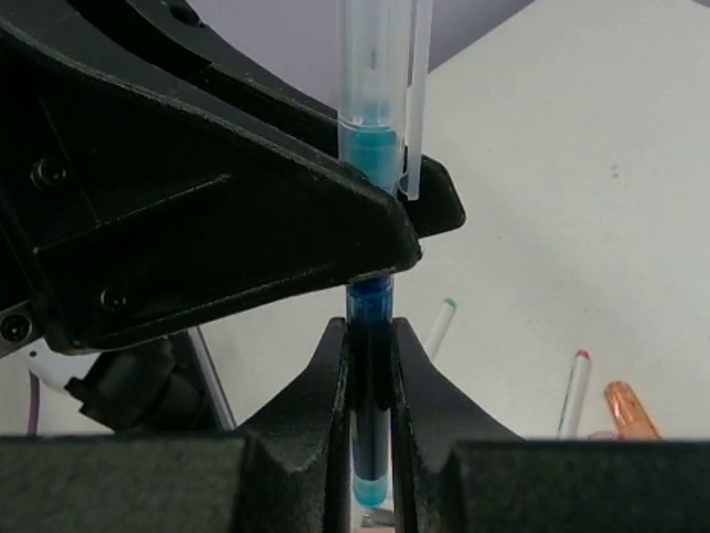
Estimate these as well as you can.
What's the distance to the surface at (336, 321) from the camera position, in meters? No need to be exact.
0.15

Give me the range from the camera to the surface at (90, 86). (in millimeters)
104

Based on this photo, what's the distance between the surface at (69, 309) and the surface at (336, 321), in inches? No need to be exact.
2

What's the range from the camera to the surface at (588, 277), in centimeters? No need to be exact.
54

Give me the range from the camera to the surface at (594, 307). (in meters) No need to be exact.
0.53

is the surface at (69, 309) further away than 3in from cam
Yes.

